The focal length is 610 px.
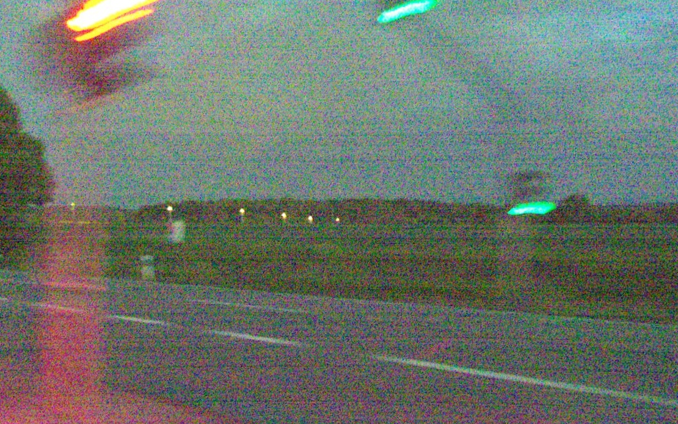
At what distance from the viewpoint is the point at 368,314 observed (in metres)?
12.7

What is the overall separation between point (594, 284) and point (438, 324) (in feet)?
25.5

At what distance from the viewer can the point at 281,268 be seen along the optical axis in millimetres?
24231

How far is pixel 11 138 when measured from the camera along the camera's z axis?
42.0 metres

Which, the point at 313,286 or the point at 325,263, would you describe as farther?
the point at 325,263

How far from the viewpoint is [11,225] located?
40.9 meters

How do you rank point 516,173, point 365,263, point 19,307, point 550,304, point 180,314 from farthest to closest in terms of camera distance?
point 365,263 → point 516,173 → point 550,304 → point 19,307 → point 180,314

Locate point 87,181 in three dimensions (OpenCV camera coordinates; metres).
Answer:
(-1.82, -0.21, 4.30)

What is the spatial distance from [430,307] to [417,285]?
3.64 m

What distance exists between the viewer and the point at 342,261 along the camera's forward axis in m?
24.0

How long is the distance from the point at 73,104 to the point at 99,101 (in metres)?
0.22

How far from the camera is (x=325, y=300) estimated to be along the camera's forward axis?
16307mm

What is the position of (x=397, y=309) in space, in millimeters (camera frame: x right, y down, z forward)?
(1322, 2178, 14063)

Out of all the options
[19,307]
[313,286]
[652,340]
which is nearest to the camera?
[652,340]

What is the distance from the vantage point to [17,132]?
148ft

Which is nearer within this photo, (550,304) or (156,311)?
(156,311)

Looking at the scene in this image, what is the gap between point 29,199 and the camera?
4298 centimetres

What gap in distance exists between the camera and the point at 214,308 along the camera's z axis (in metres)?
13.2

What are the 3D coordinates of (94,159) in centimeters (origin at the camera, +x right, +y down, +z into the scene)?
(-174, -36, 425)

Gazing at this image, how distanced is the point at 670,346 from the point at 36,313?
428 inches

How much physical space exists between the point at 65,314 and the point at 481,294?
10.8 metres

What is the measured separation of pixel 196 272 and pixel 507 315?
15.7m

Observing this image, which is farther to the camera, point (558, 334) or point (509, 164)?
point (509, 164)
